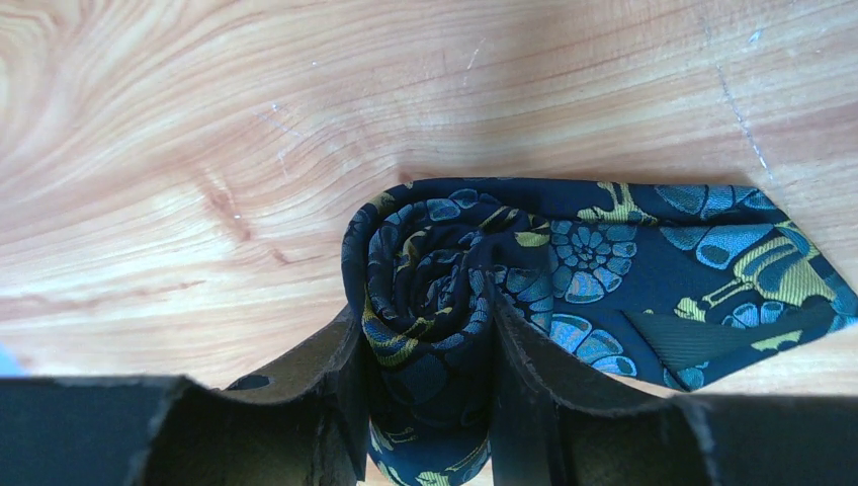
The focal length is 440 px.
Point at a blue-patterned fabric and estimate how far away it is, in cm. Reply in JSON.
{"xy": [603, 255], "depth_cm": 13.8}
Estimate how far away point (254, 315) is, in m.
0.229
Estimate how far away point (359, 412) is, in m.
0.095
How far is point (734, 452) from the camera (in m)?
0.032
